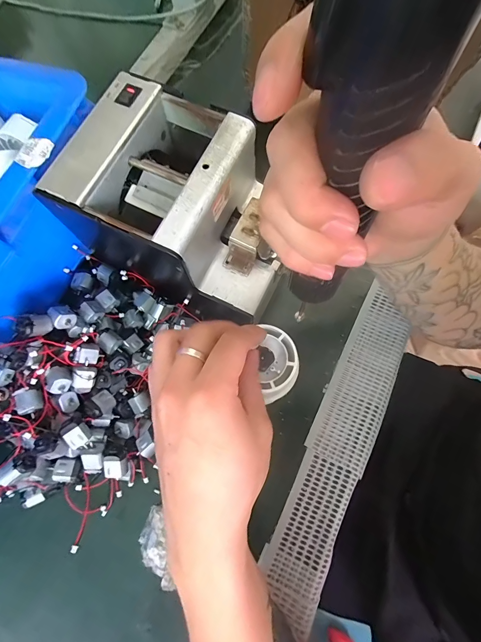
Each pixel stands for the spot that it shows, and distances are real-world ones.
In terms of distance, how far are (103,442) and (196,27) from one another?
0.56 m

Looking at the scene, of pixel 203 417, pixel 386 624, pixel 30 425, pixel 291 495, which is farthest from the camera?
pixel 386 624

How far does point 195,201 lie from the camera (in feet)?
0.73

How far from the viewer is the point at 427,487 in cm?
33.4

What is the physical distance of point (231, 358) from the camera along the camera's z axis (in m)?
0.19

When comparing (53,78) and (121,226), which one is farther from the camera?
(53,78)

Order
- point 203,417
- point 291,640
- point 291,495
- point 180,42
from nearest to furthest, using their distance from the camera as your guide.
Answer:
point 203,417 → point 291,640 → point 291,495 → point 180,42

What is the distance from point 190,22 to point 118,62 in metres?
0.76

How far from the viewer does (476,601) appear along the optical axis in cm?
25.7

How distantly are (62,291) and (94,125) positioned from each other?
162mm

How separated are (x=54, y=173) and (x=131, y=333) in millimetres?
152

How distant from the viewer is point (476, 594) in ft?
0.85

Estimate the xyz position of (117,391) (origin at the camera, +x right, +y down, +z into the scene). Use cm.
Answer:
(-12.1, 6.9, 31.2)

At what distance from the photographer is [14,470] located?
0.26 m

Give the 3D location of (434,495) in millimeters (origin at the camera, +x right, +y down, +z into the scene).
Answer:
(197, 178, 324)

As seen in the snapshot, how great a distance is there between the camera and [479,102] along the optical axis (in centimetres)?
43.3

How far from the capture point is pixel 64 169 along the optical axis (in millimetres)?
232

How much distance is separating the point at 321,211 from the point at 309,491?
27.5 centimetres

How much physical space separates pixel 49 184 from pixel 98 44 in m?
1.08

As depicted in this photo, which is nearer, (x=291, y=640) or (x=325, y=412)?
(x=291, y=640)

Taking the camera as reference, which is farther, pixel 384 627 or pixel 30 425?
pixel 384 627

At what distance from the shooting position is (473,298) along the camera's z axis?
0.840 ft

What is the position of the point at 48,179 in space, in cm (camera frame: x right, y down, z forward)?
(-13.9, -10.2, 23.0)
